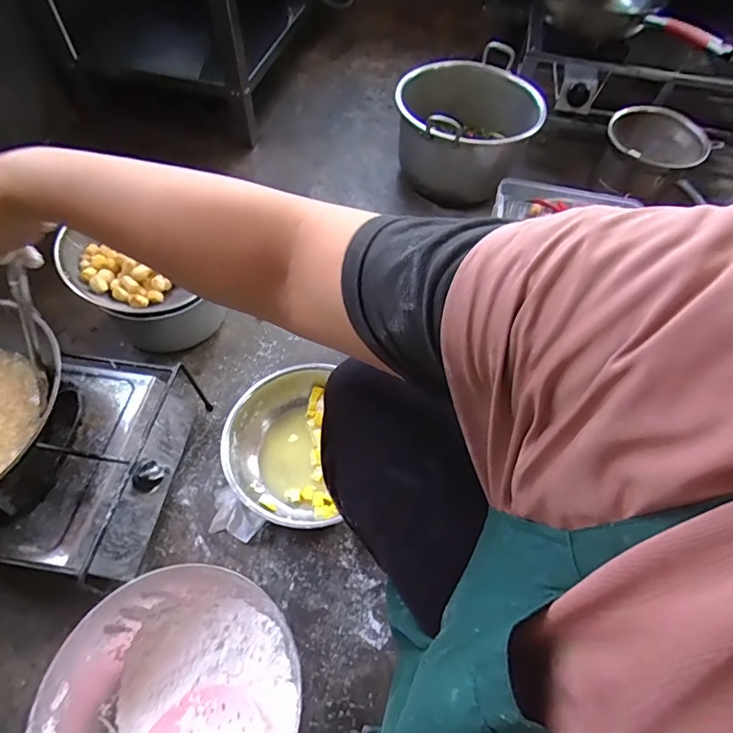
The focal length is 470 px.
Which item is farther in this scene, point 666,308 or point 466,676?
point 466,676

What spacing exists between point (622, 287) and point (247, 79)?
3.835 feet

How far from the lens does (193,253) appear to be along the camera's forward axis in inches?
12.67

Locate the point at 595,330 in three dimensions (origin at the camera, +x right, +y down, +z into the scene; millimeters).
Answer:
(86, -14, 178)

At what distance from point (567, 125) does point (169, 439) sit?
4.001 feet

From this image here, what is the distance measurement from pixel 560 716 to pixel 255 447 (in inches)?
24.62

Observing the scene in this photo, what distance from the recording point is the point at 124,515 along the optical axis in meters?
0.639

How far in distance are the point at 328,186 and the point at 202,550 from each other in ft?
2.775

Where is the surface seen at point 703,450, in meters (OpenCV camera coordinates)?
(0.108, 0.027, 0.152)

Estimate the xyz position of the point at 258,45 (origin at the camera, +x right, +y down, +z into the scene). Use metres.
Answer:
(-0.263, -0.779, 1.150)

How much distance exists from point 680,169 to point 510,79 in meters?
0.441

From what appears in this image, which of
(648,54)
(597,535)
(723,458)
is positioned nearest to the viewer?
(723,458)

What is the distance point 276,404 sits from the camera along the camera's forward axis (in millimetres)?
794

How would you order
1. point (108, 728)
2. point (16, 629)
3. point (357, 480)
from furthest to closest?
point (16, 629), point (108, 728), point (357, 480)

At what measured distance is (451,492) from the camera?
1.141ft

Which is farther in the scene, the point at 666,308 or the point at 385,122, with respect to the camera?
the point at 385,122

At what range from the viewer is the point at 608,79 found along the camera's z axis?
1.177m

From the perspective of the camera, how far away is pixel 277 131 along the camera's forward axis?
1239mm

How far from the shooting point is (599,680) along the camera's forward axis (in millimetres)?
187

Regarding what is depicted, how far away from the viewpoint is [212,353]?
2.873 ft

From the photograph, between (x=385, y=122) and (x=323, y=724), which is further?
(x=385, y=122)

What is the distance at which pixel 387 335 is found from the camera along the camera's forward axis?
265 millimetres

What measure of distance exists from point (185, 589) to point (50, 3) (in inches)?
48.35
